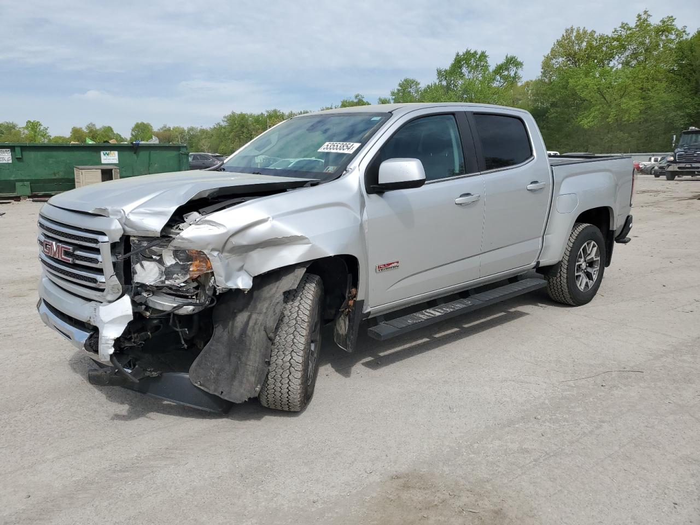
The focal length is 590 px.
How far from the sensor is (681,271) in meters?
7.59

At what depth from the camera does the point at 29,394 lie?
13.1 feet

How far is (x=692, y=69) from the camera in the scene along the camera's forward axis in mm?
52875

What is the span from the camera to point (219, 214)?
3.20m

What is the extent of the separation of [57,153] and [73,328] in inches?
641

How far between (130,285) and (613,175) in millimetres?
5018

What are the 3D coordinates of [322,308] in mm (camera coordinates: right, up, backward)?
(-191, -327, -4156)

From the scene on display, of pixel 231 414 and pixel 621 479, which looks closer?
pixel 621 479

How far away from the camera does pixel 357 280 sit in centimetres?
396

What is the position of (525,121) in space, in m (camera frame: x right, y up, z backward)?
(1.66, 1.34, -5.56)

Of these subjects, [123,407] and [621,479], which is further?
[123,407]

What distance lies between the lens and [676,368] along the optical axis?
4.42 metres

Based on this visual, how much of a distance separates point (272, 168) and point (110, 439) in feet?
7.39

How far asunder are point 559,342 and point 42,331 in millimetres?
4540

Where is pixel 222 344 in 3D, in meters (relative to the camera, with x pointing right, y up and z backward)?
(-0.73, -0.47, -3.38)

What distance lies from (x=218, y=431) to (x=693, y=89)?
59722 mm

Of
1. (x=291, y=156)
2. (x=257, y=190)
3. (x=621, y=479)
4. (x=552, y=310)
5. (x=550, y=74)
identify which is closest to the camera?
(x=621, y=479)

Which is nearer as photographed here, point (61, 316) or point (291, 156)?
point (61, 316)

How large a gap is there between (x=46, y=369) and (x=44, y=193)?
49.6ft

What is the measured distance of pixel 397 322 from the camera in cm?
429

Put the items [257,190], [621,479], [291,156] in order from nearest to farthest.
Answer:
[621,479] < [257,190] < [291,156]

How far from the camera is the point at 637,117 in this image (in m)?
50.2

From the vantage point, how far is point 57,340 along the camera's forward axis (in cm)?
498
